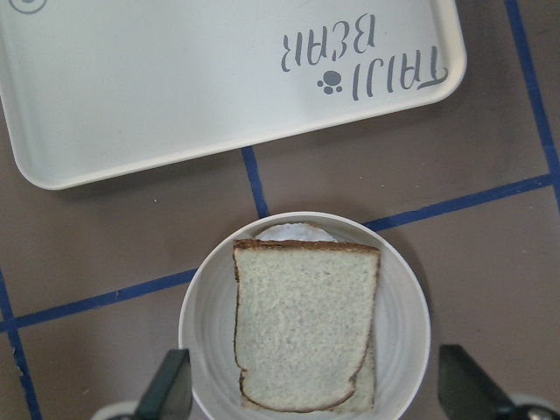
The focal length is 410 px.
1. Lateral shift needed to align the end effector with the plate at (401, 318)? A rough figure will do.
9 cm to the right
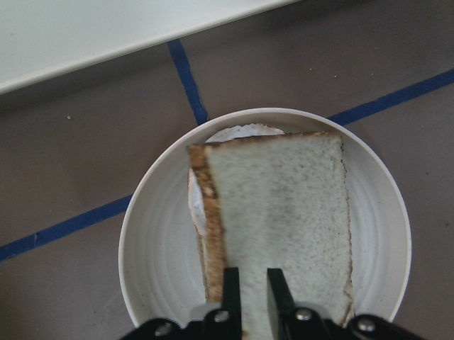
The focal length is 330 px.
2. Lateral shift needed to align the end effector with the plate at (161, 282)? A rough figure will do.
6 cm to the left
